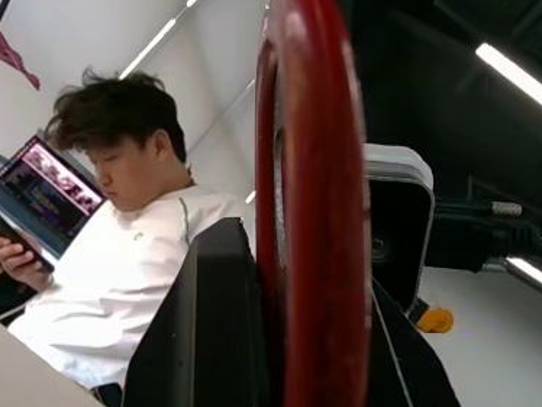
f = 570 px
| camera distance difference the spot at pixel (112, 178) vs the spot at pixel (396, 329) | 90.4 cm |
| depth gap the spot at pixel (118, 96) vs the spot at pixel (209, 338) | 88.7 cm |
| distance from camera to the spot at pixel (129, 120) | 95.5 cm |
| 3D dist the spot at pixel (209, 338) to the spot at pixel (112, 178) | 94.9 cm |
